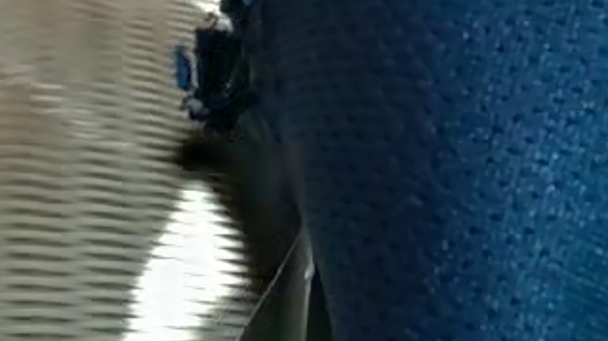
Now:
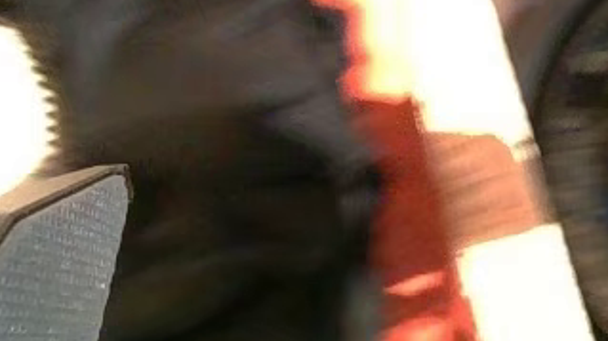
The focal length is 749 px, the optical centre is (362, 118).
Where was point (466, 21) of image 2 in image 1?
hidden
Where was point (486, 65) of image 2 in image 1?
out of view
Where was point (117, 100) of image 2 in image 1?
[292, 225]
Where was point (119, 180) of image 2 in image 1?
on the gripper
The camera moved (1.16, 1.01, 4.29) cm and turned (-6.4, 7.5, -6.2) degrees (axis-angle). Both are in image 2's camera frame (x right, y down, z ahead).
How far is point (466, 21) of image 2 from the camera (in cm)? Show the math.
In image 1: hidden, so can't triangulate
Estimated depth ≈ 47.6 cm
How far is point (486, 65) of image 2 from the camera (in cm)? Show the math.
In image 1: out of view, so can't triangulate
Estimated depth ≈ 47.4 cm
